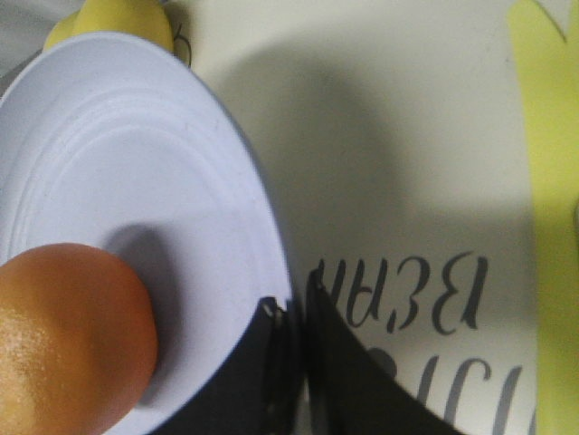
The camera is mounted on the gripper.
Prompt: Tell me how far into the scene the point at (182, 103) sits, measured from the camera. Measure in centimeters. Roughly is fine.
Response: Around 16 cm

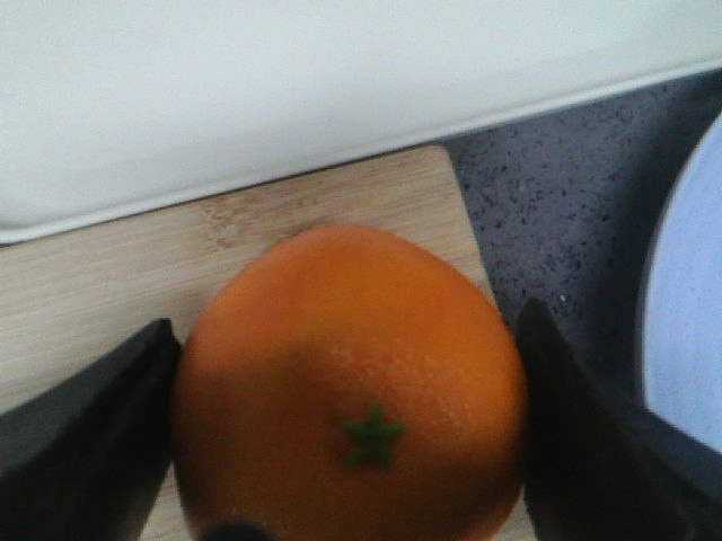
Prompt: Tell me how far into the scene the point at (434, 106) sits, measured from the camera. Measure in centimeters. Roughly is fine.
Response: Around 18 cm

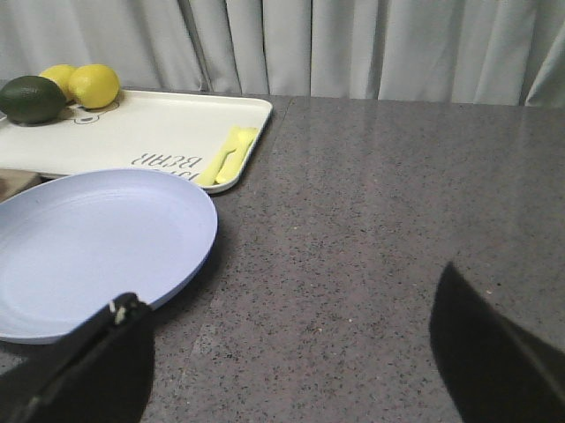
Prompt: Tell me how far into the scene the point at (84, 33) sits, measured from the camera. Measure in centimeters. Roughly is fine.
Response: Around 75 cm

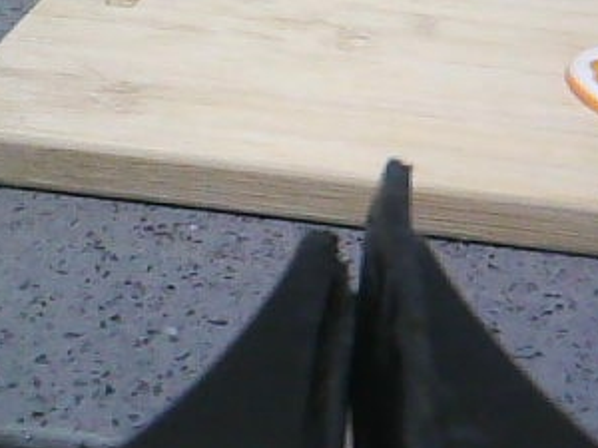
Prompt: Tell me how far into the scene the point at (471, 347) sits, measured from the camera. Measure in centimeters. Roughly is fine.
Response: Around 9 cm

